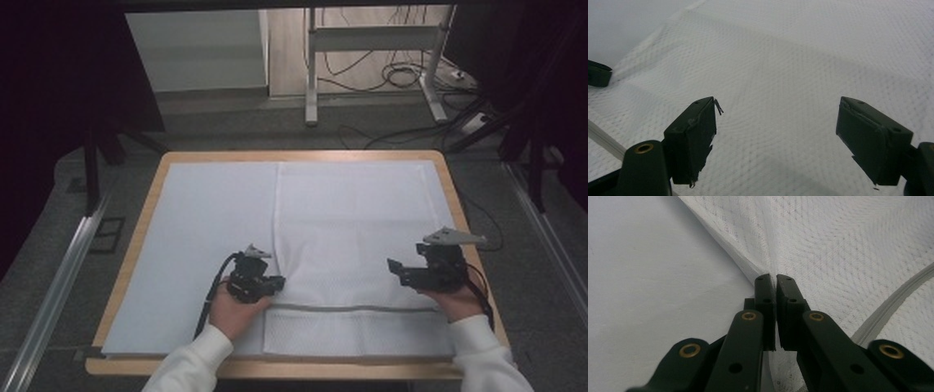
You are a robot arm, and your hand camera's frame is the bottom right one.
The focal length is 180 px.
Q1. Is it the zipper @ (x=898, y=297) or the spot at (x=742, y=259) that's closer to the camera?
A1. The spot at (x=742, y=259)

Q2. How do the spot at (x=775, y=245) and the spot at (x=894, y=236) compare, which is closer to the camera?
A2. The spot at (x=775, y=245)

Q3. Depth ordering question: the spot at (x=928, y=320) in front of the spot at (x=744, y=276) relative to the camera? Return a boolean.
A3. False

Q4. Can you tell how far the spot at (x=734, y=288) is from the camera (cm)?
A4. About 11.6 cm

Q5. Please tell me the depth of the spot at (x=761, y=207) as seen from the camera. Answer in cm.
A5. About 13.1 cm

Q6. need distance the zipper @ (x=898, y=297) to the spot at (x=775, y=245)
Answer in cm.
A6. About 11.7 cm

